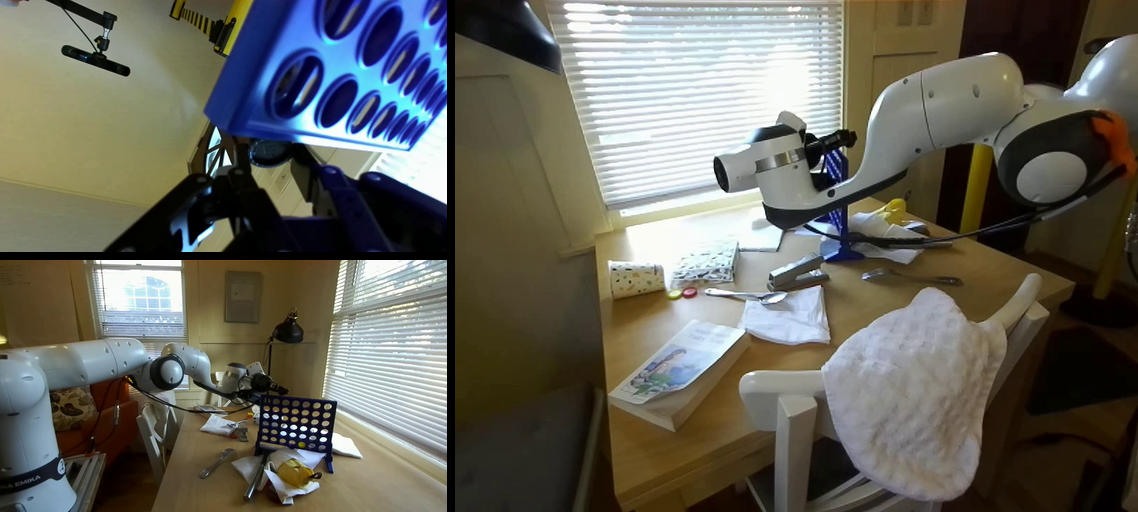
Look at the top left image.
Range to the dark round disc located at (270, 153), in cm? 16.6
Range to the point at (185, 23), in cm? 170.2
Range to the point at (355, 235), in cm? 7.7
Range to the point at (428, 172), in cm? 58.1
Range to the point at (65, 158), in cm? 192.1
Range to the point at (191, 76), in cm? 186.7
